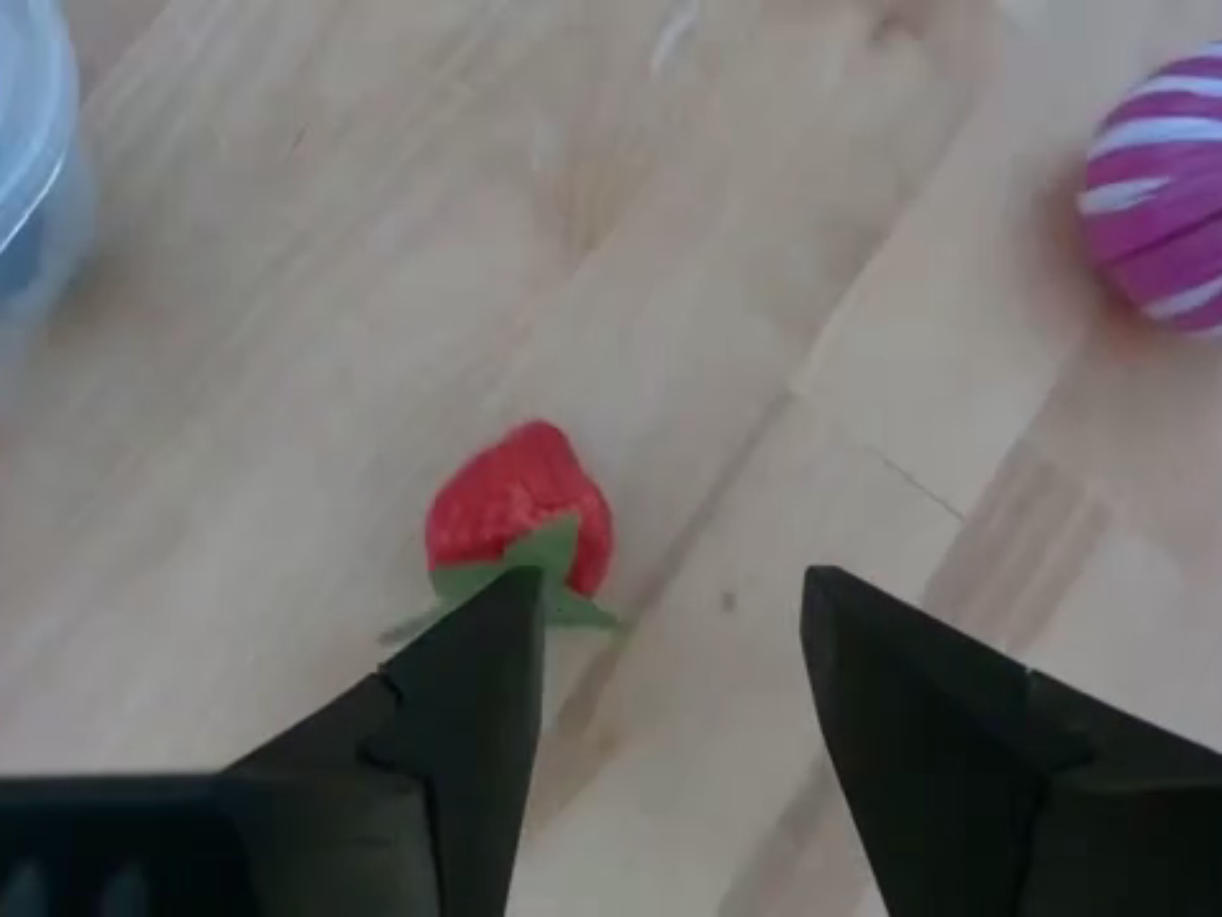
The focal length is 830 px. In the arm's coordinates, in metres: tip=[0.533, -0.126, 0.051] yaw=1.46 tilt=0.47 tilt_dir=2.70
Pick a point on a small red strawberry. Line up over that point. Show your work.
Small red strawberry: at (518, 513)
Spot straight below the gripper: (618, 589)
Gap right in the picture ~ -0.021 m
Gap up in the picture ~ 0.014 m
Picture right, in the arm's axes = (cos(yaw), sin(yaw)) = (cos(1.46), sin(1.46)) = (0.111, 0.994)
Picture up, in the arm's axes = (-sin(yaw), cos(yaw)) = (-0.994, 0.111)
Move = gap right * picture right + gap up * picture up = -0.021 * (0.111, 0.994) + 0.014 * (-0.994, 0.111) = (-0.016, -0.019) m
Target = tip + move = (0.533, -0.126) + (-0.016, -0.019) = (0.517, -0.145) m
Distance to move = sqrt((-0.016)**2 + (-0.019)**2) = 0.025 m
Lined up already (within 0.02 m)? 0.025 >= 0.02, so no
